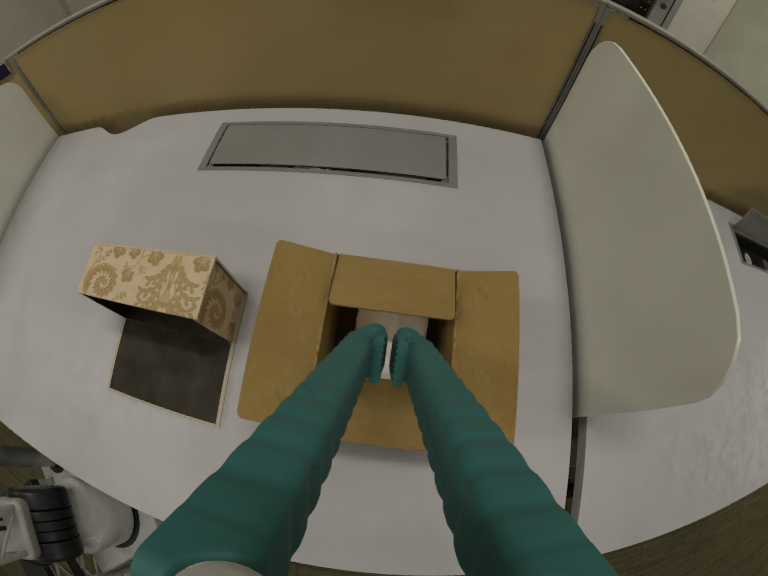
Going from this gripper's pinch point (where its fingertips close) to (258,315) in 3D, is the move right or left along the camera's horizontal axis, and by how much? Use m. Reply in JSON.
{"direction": "left", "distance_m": 0.135}

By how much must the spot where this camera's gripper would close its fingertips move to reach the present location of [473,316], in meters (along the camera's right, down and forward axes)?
(0.095, -0.027, 0.065)

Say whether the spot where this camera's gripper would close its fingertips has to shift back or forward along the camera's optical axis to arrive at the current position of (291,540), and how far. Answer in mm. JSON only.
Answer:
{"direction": "back", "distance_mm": 227}

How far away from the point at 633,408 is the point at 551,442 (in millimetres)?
146

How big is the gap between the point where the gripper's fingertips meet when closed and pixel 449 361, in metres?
0.097

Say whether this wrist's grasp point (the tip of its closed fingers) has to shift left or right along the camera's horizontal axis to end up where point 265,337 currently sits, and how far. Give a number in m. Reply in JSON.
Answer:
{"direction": "left", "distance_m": 0.126}

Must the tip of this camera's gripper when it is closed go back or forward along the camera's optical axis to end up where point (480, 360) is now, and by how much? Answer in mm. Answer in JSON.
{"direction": "forward", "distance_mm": 44}

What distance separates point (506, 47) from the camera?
19.00 inches

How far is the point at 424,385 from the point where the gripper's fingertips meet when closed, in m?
0.118

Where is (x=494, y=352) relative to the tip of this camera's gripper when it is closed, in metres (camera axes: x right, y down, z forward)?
(0.113, 0.010, 0.042)

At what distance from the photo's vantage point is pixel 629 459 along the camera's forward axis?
40.4 centimetres

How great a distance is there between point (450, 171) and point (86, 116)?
1.049 metres

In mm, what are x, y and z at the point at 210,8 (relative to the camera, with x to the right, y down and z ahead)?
(-328, -528, 424)

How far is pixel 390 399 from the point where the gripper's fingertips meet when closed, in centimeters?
6.0

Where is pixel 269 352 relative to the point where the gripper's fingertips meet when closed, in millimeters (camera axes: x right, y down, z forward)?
(-121, 8, 31)

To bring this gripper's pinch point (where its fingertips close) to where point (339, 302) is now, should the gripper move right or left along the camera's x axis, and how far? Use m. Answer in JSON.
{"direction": "left", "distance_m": 0.051}

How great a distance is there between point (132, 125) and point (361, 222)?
0.786m

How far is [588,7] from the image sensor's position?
35.7 cm

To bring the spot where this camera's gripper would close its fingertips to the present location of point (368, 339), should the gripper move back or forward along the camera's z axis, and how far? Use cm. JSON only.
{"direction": "back", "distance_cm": 2.6}

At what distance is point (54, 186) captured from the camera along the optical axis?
1.865 ft
